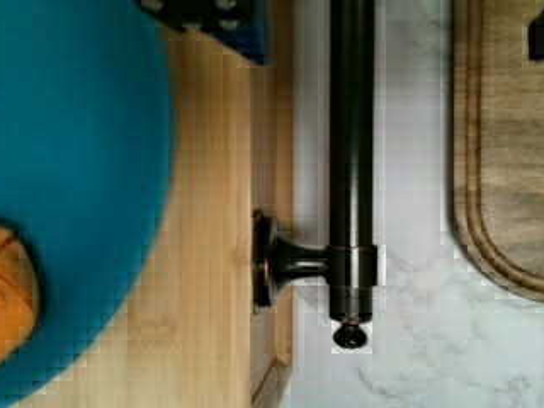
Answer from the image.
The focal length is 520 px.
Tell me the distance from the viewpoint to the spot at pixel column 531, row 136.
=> 29.8 centimeters.
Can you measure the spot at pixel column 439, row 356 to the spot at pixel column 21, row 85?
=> 27.5 centimeters.
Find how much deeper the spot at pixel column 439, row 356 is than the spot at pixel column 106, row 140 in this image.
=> 11.3 centimeters.
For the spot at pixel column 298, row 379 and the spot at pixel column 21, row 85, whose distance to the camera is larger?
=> The spot at pixel column 298, row 379.
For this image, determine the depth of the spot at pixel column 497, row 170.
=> 30.2 centimeters.
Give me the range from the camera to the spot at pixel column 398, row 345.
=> 33.2 centimeters.
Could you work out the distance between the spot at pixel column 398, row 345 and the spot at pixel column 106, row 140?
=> 22.1 centimeters.
